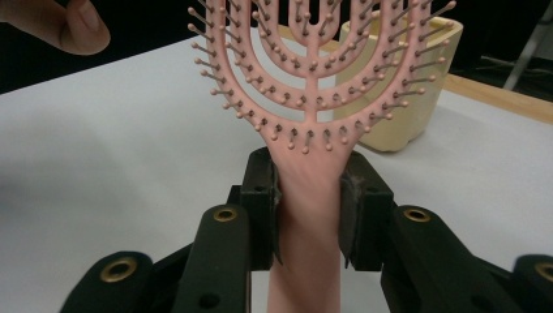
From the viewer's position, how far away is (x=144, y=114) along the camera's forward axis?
14.08 inches

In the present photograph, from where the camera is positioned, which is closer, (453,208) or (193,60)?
(453,208)

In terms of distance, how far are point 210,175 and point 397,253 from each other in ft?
0.725

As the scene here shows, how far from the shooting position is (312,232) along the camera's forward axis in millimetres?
90

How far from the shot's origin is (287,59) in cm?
8.1

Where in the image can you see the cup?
[403, 98]

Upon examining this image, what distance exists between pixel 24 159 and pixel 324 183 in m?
0.355

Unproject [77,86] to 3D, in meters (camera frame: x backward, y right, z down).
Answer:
(-0.425, -0.300, -0.105)

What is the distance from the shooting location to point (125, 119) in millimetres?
351

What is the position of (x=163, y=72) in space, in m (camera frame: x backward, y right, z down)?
(-0.447, -0.178, -0.133)

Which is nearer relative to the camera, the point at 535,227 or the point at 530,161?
the point at 535,227

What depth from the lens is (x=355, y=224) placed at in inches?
2.98

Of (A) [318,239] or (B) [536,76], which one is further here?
(B) [536,76]

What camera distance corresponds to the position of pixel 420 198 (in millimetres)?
236

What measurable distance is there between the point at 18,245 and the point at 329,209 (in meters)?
0.259

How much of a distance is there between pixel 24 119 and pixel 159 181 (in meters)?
0.247

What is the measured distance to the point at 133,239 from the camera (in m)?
0.220

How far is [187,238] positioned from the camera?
0.219 metres
